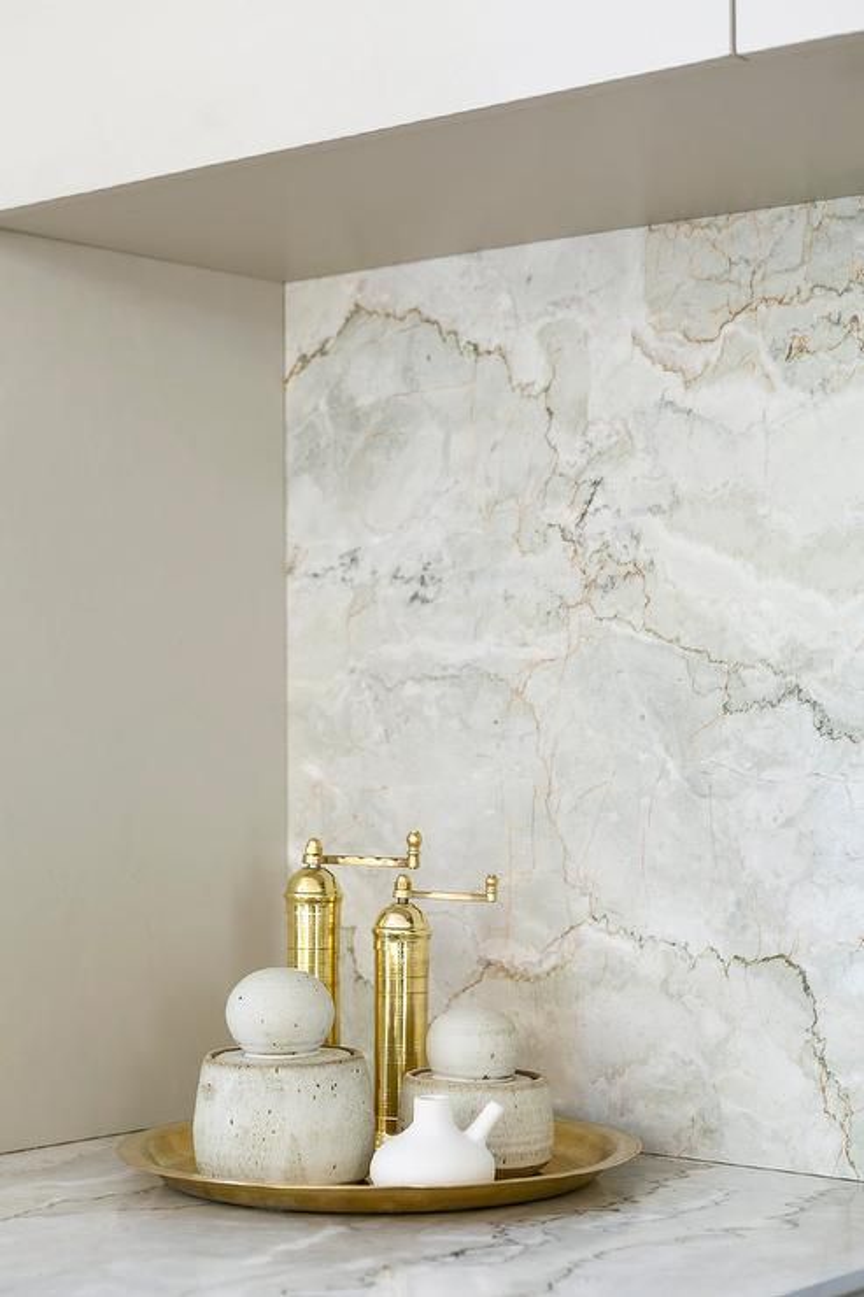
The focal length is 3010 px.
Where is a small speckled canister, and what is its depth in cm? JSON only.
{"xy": [514, 1122], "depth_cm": 236.6}
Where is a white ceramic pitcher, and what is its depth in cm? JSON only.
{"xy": [437, 1148], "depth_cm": 228.9}
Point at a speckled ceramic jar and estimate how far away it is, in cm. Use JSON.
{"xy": [284, 1117], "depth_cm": 231.1}
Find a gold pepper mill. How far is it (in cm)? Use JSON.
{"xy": [405, 992], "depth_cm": 248.6}
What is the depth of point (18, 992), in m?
2.538
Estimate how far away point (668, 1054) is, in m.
2.516
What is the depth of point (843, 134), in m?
2.248
